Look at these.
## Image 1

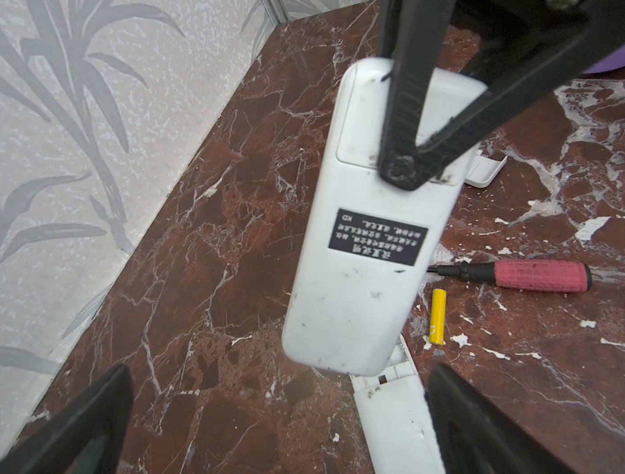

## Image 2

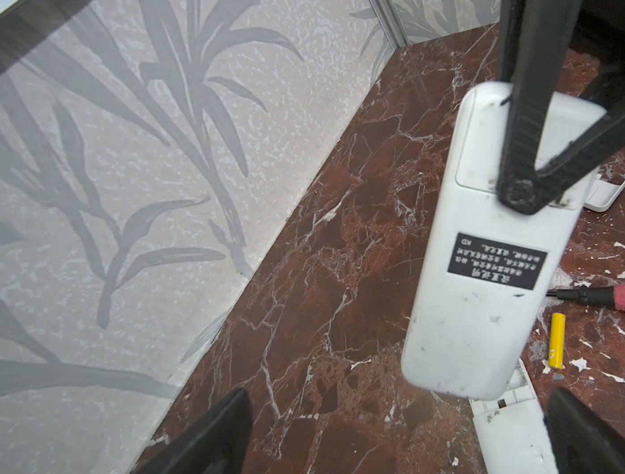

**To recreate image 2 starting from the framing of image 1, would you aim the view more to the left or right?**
left

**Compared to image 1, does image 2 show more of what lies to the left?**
yes

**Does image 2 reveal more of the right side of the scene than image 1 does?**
no

